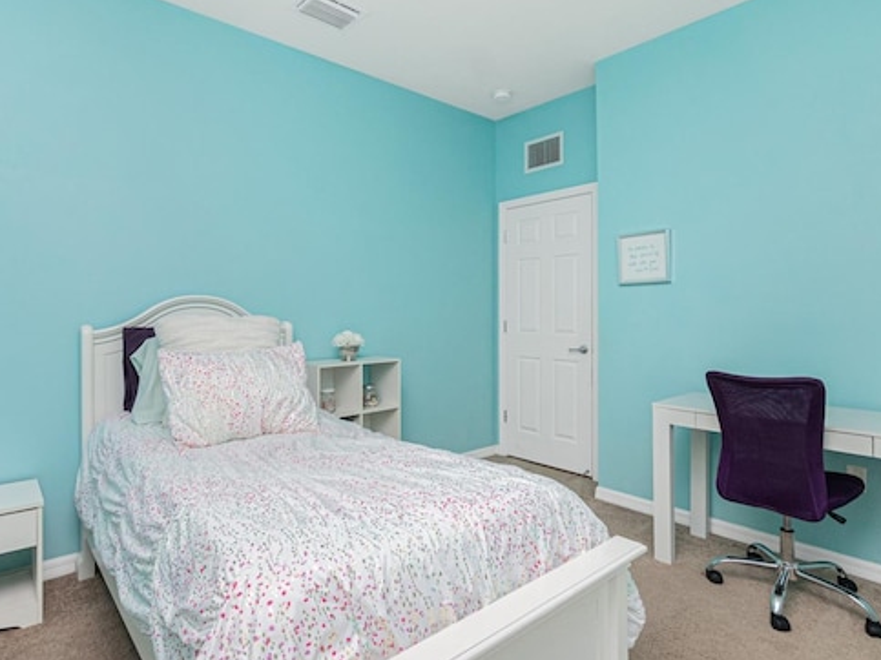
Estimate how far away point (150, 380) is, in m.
2.379
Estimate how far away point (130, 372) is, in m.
2.553
